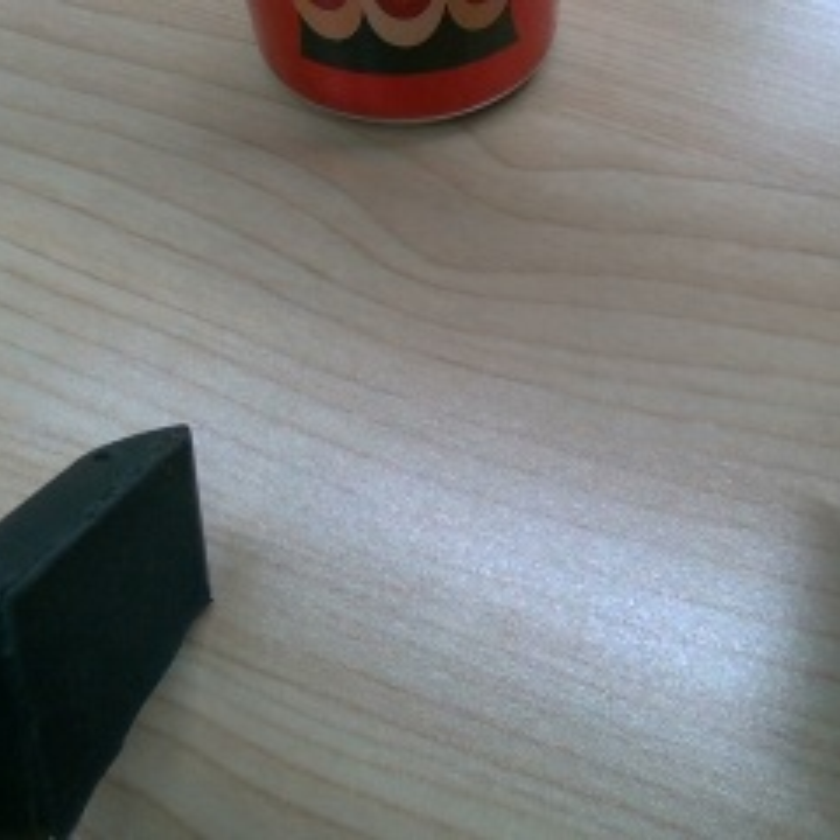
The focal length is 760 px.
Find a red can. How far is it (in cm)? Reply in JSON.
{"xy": [386, 61], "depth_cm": 12.4}
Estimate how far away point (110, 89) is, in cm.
14.5
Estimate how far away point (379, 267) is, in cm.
12.5
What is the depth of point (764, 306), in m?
0.121
